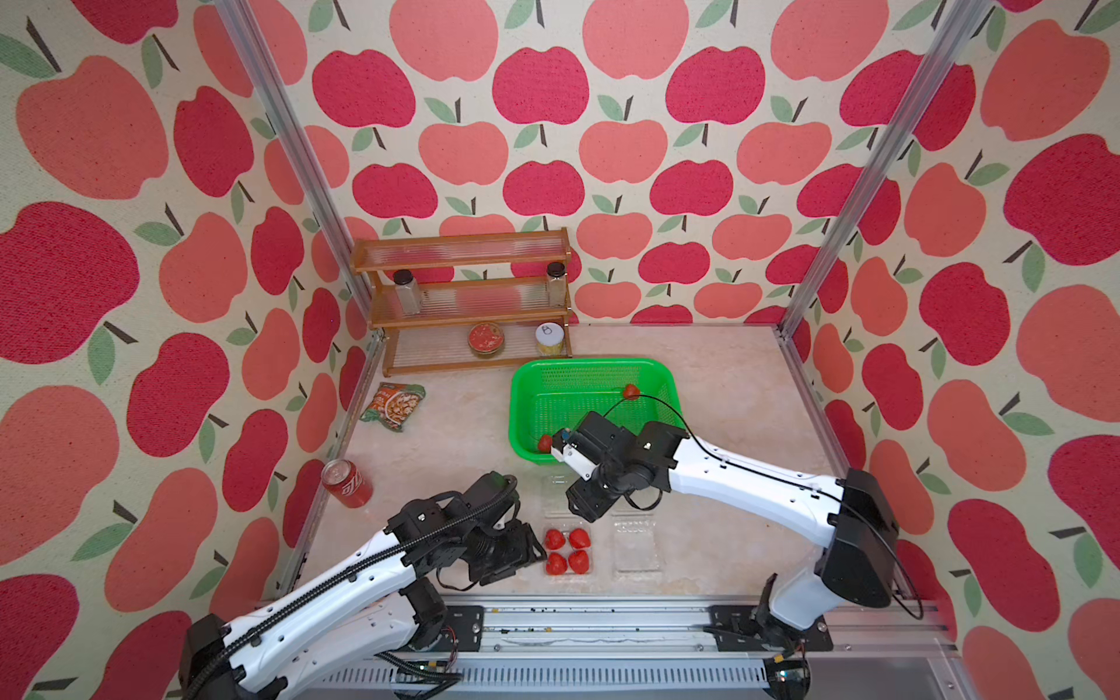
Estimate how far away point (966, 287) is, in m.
0.712
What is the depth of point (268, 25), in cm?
73.1
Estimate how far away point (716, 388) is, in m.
1.100
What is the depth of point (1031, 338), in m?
0.613
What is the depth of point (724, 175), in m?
0.949
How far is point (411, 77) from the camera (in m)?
0.805
